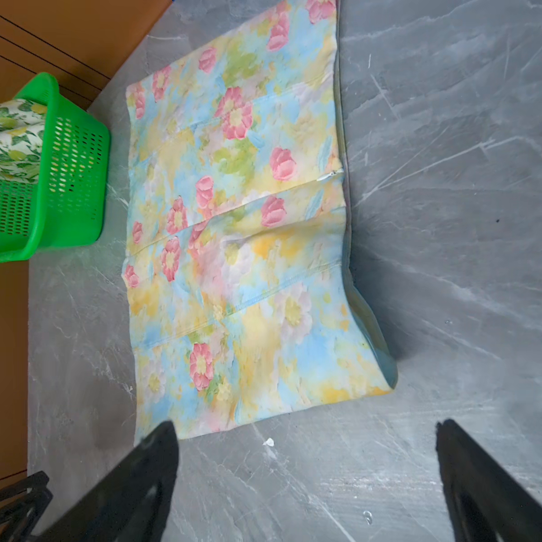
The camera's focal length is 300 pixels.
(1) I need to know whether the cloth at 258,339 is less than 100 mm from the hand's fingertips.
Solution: No
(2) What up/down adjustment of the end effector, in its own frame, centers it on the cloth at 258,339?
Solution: 96 mm down
